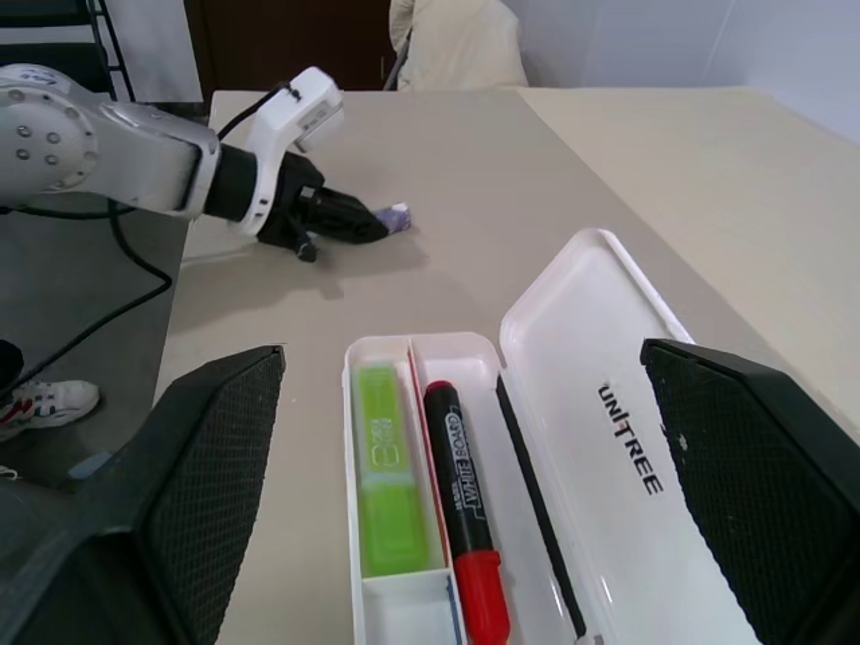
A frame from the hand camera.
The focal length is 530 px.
Query: Considering the gripper fingers open to 2 in, is the green marker near [390, 504] narrow enough to fit between them?
Result: Yes
Query: For the thin black strip, the stationary target, which direction must the green marker near [390, 504] be moved horizontally in the image?
Result: Right
